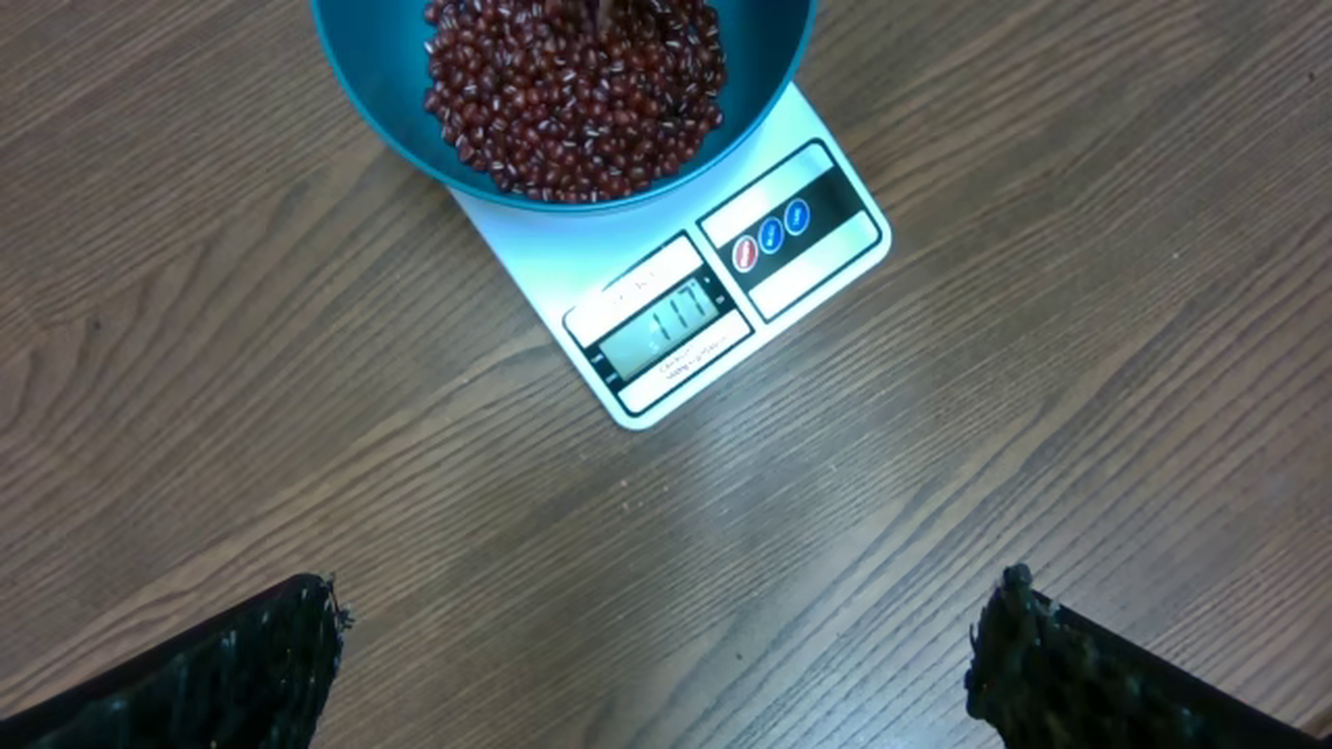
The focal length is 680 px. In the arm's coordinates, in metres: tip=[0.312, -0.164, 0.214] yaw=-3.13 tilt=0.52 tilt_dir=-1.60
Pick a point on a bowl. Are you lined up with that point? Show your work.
Bowl: pixel (781, 65)
Going straight down, the gripper lands at: (657, 478)
Gap right in the picture ≈ 0.042 m
Gap up in the picture ≈ 0.153 m
Picture right, in the arm's axes = (cos(yaw), sin(yaw)) = (cos(-3.13), sin(-3.13)) = (-1.000, -0.012)
Picture up, in the arm's axes = (-sin(yaw), cos(yaw)) = (0.012, -1.000)
Move = gap right × picture right + gap up × picture up = 0.042 × (-1.000, -0.012) + 0.153 × (0.012, -1.000) = (-0.040, -0.154) m
Goal = tip + move = (0.312, -0.164) + (-0.040, -0.154) = (0.272, -0.318) m
Length of the move = √((-0.040)² + (-0.154)²) = 0.159 m
Lined up (within 0.02 m)? 0.159 ≥ 0.02, so no
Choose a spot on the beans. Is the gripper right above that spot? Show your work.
Beans: pixel (573, 94)
Going straight down, the gripper lands at: (657, 478)
Gap right in the picture ≈ -0.035 m
Gap up in the picture ≈ 0.155 m
Picture right, in the arm's axes = (cos(yaw), sin(yaw)) = (cos(-3.13), sin(-3.13)) = (-1.000, -0.012)
Picture up, in the arm's axes = (-sin(yaw), cos(yaw)) = (0.012, -1.000)
Move = gap right × picture right + gap up × picture up = -0.035 × (-1.000, -0.012) + 0.155 × (0.012, -1.000) = (0.037, -0.155) m
Goal = tip + move = (0.312, -0.164) + (0.037, -0.155) = (0.349, -0.319) m
Length of the move = √(0.037² + (-0.155)²) = 0.159 m
Lined up (within 0.02 m)? 0.159 ≥ 0.02, so no
